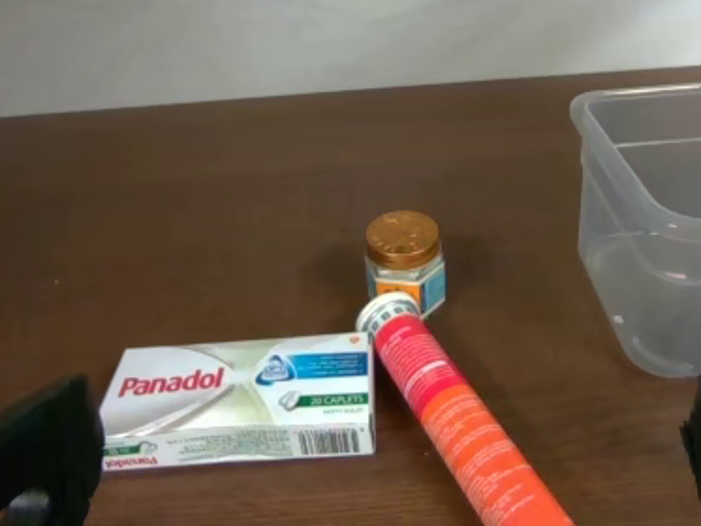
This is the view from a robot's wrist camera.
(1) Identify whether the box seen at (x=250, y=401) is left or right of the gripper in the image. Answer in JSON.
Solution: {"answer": "left"}
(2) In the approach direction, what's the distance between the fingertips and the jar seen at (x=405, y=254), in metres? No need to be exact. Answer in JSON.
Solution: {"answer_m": 0.20}
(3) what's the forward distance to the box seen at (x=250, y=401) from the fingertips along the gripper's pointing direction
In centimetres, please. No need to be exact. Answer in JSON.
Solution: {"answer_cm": 13}
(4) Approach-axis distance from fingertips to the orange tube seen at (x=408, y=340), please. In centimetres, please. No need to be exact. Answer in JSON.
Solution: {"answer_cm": 15}
